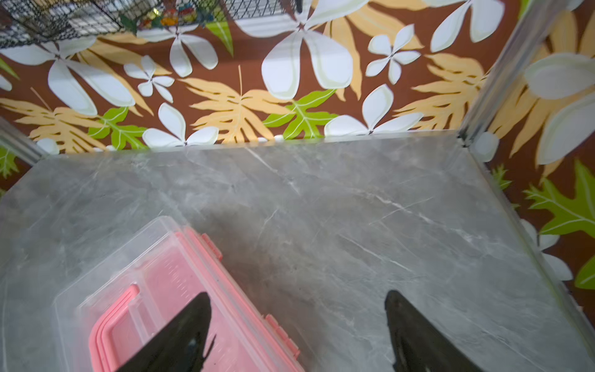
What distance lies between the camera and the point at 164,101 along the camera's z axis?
1.639 ft

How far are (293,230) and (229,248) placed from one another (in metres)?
0.117

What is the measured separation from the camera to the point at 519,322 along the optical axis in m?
0.269

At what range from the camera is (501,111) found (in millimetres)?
432

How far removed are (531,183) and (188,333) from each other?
21.52 inches

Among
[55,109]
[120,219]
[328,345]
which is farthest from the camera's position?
[55,109]

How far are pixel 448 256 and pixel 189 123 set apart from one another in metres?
0.614

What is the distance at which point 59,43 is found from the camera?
16.34 inches

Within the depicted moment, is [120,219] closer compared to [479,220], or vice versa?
[479,220]

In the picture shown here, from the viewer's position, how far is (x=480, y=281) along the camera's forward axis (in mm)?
299

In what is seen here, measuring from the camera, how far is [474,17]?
0.352m

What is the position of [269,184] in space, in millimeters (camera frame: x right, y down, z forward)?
(-59, -1, 450)

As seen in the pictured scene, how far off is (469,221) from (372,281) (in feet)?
0.650

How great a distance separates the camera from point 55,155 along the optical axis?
61.0 centimetres

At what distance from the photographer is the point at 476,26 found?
36.1 cm

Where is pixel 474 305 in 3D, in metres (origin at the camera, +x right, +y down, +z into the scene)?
(0.242, 0.153, 0.284)

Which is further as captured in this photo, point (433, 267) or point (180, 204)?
point (180, 204)
